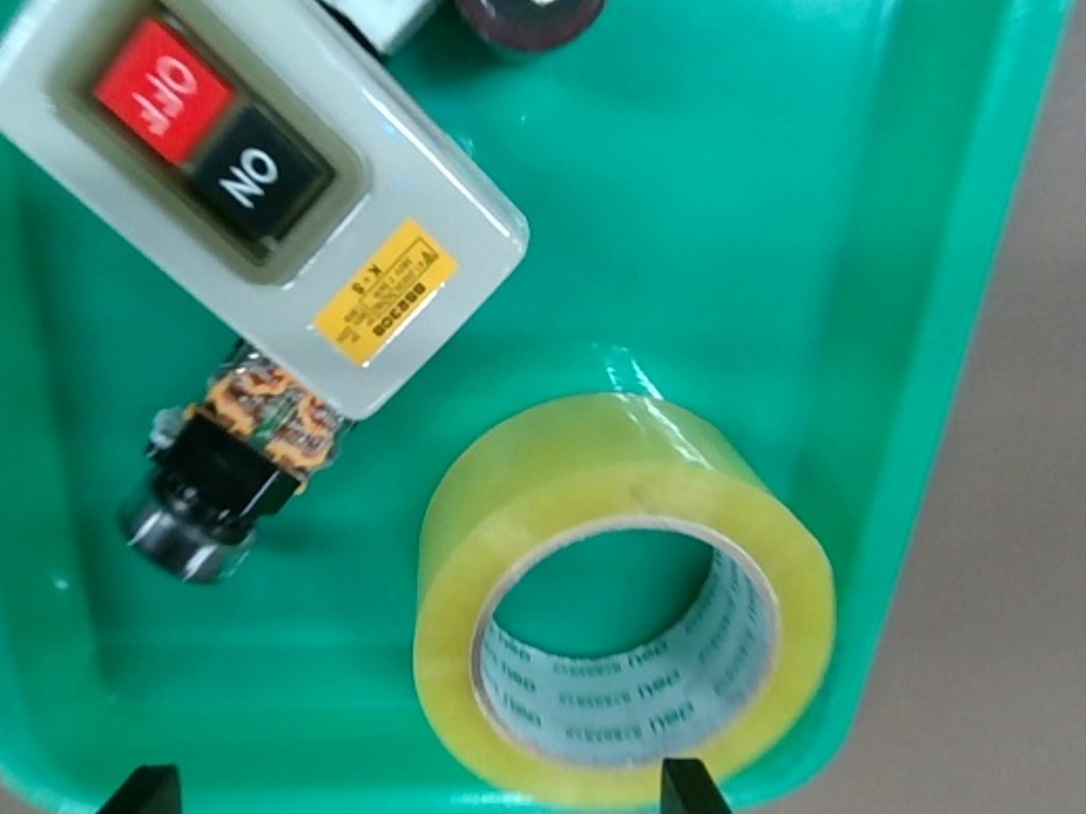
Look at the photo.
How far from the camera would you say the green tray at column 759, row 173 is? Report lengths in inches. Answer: It's roughly 8.1 in from the lens.
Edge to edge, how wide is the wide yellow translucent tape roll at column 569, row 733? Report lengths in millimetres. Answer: Around 108 mm across.
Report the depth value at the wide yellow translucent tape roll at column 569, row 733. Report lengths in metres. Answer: Estimated at 0.239 m.
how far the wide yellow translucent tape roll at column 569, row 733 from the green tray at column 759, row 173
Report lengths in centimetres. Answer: Straight line: 16.3 cm.
